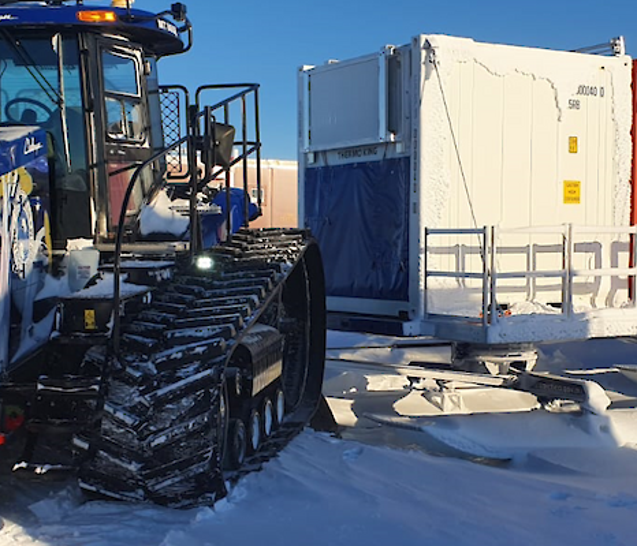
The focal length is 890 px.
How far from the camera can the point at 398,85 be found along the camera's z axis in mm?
8131

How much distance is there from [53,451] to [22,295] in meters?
0.97

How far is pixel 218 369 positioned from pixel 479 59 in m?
4.88

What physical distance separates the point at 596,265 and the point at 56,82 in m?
5.85

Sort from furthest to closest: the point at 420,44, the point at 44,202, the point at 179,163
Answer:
1. the point at 420,44
2. the point at 179,163
3. the point at 44,202

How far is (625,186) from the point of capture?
9068 mm

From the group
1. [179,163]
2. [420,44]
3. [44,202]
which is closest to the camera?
[44,202]

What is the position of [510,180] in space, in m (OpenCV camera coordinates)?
(1.80, -0.87, 8.44)

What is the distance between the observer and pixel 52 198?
5053mm

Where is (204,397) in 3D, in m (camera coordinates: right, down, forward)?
(-0.56, 0.61, 4.34)

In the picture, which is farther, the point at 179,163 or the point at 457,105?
the point at 457,105

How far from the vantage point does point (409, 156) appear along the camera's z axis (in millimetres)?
8033

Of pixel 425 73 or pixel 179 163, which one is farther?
pixel 425 73

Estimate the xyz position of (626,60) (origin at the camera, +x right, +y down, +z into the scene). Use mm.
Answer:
(3066, -2115, 8979)

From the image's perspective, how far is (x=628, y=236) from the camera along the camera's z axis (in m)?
9.07

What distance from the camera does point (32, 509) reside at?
4.59 meters

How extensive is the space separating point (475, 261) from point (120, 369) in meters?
4.75

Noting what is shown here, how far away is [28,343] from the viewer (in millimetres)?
4545

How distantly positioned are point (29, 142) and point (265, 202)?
1956cm

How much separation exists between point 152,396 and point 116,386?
0.19 metres

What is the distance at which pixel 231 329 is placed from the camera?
14.9 feet

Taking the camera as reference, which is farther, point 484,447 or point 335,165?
point 335,165

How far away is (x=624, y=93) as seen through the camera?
29.5ft
